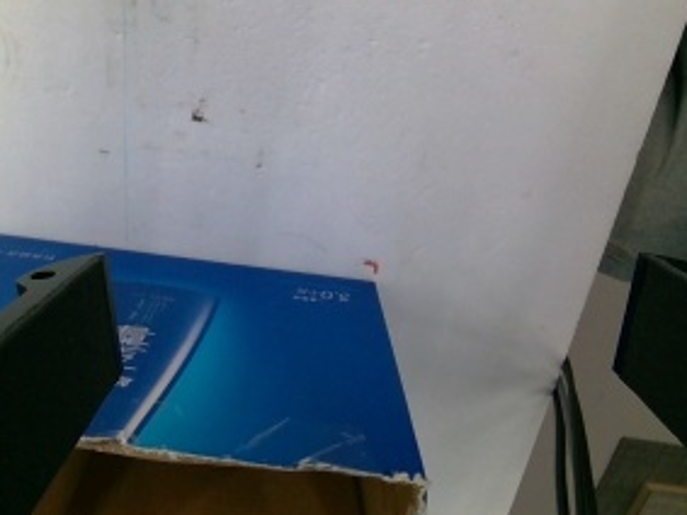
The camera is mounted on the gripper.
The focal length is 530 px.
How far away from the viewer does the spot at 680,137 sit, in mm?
392 mm

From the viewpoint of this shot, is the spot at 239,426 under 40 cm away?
yes

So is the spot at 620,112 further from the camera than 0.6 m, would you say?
no

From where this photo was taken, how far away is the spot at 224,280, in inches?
11.5 in

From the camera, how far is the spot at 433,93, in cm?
29.0 cm

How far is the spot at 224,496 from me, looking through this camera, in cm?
27.6 cm

